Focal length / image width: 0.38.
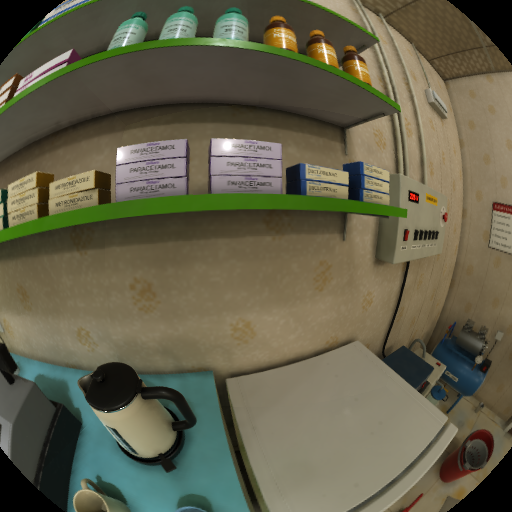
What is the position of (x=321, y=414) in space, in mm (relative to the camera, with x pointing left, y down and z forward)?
(-179, 432, 378)

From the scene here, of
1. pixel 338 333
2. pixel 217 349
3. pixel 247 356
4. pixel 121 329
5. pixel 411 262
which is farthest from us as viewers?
pixel 411 262

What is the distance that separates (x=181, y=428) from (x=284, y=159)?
2.182 ft

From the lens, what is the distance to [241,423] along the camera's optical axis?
1.202 ft

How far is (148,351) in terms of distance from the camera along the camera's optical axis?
0.452 meters

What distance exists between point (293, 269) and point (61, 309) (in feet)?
2.306

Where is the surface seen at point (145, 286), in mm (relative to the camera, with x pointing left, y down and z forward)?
(268, 74, 410)

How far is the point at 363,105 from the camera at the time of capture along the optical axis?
29.7 cm

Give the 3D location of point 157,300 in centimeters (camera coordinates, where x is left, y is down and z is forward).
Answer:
(24.5, 11.1, 42.7)

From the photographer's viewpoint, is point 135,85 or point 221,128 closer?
point 135,85

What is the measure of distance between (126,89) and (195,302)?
513 millimetres

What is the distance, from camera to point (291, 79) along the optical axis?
0.251m

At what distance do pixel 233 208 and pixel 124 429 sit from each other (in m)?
0.405

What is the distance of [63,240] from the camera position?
0.312 metres

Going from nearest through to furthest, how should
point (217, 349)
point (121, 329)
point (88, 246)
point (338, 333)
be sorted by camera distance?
point (88, 246)
point (121, 329)
point (217, 349)
point (338, 333)

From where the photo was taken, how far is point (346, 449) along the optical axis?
10.05 inches

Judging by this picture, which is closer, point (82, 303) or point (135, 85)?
point (135, 85)

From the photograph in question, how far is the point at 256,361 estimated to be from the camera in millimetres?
567

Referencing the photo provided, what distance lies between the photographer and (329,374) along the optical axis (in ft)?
1.715

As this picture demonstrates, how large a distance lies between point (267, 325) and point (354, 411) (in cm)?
37.8

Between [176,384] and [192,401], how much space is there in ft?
0.271

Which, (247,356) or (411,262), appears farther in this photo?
(411,262)

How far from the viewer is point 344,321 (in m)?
0.642
